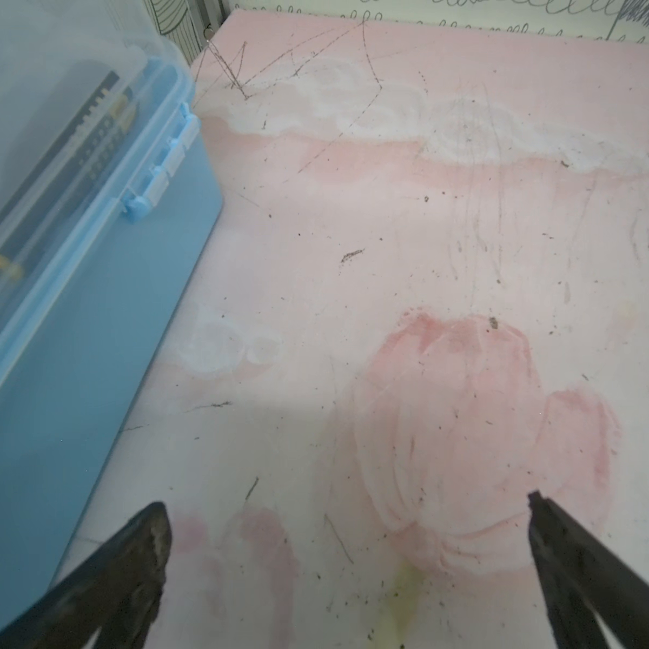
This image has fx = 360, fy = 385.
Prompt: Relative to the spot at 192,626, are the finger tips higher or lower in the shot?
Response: higher

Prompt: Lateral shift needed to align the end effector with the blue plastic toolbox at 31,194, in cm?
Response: 10.6 to the left

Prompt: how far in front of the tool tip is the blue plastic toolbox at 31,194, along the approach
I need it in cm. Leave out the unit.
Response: 6.3

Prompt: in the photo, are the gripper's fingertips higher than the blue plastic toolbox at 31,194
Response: no

